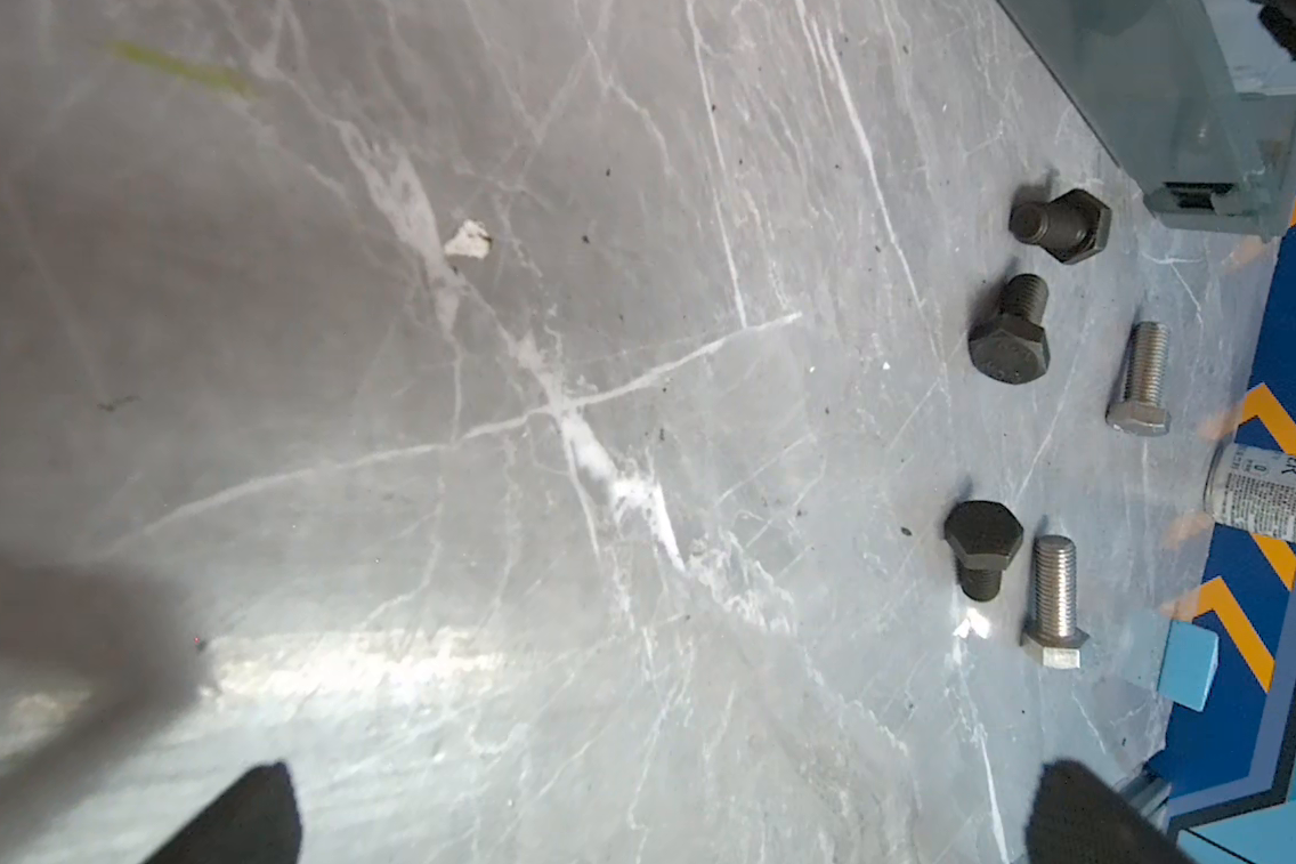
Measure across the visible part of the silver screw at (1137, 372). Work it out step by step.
True size ≈ 5.1 cm
Edge pixels: (1137, 323), (1137, 434)
Size in pixels = 434 − 323 = 111 px
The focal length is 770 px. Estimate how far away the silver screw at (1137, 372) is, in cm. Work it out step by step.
Distance from the camera = focal length × true size / size in pixels = 770 × 5.1 / 111 = 35.4 cm
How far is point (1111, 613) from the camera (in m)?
0.44
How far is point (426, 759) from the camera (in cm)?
13.4
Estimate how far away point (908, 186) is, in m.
0.21
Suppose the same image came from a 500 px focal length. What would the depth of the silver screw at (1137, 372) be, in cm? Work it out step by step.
Distance from the camera = focal length × true size / size in pixels = 500 × 5.1 / 111 = 23.0 cm
